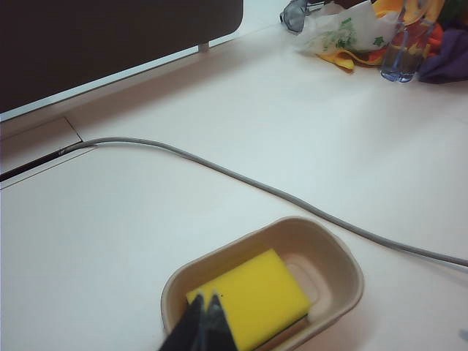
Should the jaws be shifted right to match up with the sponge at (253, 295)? yes
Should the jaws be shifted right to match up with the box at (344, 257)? yes
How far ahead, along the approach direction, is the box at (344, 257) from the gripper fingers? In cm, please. 11.6
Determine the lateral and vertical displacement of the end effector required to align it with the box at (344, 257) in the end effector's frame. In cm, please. right 12.2 / down 5.4
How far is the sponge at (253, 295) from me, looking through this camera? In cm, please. 32.4
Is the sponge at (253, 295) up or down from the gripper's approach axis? down
